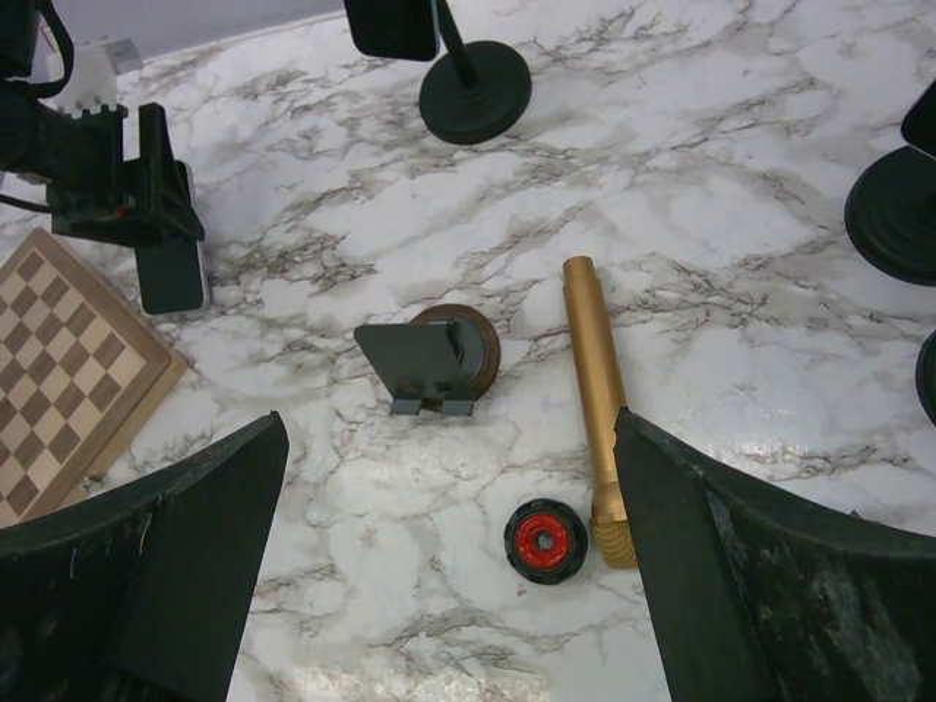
- Is the gold cylinder at x=590, y=325 inside a full-height crop that spans from the image's left edge to the gripper?
- No
- Rotate this image 180 degrees: would the gold cylinder at x=590, y=325 then appear higher than the phone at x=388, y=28?
- Yes
- If every pixel's y is replaced by the image height minus y, which side of the phone does the gold cylinder at x=590, y=325 land on, left or right?
- Right
